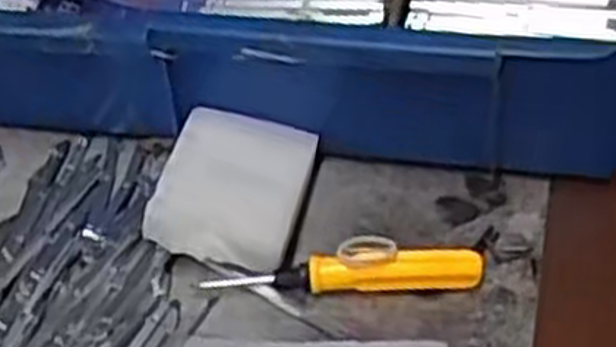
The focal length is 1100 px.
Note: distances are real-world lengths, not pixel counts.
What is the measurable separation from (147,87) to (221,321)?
0.121 m

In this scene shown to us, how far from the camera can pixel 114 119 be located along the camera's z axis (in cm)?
53.1

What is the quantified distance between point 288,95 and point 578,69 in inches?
4.77

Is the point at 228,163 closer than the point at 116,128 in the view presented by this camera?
Yes

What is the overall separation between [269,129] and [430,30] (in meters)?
0.085

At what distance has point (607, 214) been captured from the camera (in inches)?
19.00

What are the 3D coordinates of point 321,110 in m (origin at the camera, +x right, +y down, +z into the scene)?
(0.006, -0.028, 0.491)

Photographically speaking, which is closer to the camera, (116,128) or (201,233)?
(201,233)

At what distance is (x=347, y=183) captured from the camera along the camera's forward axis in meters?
0.510

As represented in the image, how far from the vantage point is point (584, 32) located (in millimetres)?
470

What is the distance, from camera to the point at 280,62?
18.43 inches

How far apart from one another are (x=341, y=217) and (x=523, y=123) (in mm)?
89

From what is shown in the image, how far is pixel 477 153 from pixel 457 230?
0.038 m

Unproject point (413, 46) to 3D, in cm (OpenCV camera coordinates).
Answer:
(4.2, -5.1, 45.0)

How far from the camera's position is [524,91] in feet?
1.506

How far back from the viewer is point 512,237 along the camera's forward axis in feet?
1.542

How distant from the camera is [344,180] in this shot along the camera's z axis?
0.511m

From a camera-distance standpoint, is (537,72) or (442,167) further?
(442,167)

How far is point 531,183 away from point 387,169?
6.3 centimetres

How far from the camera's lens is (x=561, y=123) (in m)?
0.474

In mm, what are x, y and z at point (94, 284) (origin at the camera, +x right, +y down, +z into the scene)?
(-88, 46, 447)
